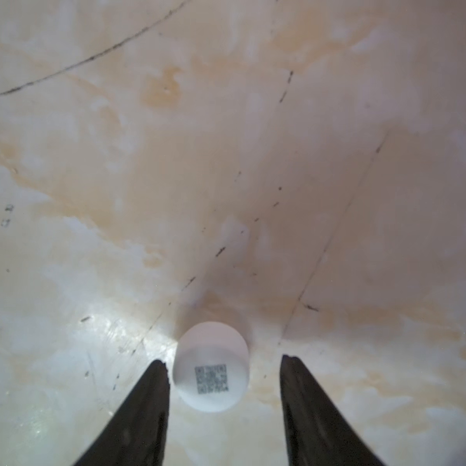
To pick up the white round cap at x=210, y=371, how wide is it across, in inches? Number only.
1.1
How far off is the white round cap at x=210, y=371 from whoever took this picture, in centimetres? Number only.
9.7
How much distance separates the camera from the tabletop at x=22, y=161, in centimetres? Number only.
9.3
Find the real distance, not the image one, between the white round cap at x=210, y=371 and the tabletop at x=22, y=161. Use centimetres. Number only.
9.8
